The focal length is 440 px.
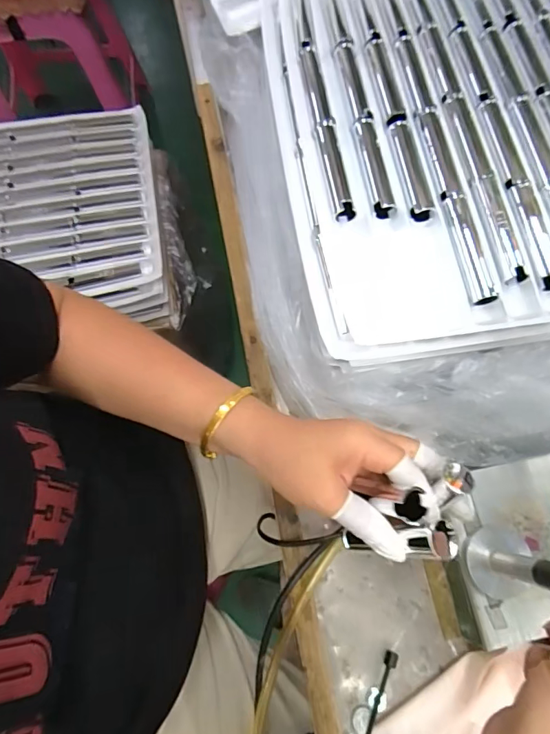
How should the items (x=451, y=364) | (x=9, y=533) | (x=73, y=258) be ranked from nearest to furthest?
(x=9, y=533) < (x=451, y=364) < (x=73, y=258)

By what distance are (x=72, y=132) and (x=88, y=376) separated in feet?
1.702

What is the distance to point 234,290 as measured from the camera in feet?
1.444

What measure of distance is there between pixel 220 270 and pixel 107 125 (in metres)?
0.292

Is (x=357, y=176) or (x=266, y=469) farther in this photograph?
(x=357, y=176)

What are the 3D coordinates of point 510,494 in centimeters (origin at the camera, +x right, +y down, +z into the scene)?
(19.1, 10.1, 35.2)

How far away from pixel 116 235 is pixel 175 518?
1.305 feet

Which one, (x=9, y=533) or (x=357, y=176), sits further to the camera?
(x=357, y=176)

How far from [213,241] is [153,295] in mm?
267

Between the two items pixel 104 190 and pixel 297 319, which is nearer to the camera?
pixel 297 319

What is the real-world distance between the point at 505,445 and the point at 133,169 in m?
0.613

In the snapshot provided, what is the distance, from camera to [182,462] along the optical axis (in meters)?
0.427

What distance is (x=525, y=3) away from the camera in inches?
16.43

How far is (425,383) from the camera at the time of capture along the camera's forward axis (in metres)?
0.365

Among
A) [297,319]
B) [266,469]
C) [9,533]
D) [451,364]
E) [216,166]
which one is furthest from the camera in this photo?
[216,166]

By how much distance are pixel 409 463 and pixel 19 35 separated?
46.49 inches

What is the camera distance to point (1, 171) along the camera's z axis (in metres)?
0.646

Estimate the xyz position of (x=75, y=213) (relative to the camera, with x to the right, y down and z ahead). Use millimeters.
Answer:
(-275, -217, 624)

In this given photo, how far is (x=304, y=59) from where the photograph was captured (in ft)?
1.324

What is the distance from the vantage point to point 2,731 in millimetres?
214

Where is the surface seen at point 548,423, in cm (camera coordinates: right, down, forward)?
(22.4, 4.5, 35.0)

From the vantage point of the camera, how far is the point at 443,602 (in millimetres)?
375

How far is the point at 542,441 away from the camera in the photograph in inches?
14.04
